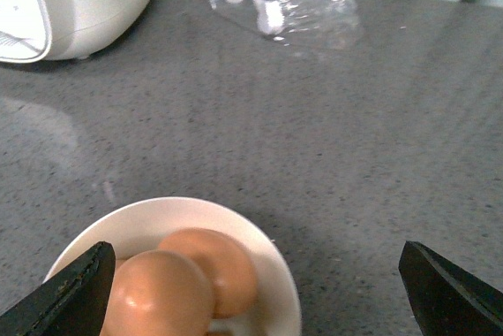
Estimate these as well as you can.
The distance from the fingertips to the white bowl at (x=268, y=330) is 8.4 centimeters.
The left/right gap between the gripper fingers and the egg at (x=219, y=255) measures 1.0 centimeters left.
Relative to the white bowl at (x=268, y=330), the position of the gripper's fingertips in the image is higher.
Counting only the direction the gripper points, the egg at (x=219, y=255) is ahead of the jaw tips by 5.4 centimeters.
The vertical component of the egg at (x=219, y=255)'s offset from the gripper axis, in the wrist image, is 5.2 centimeters down.
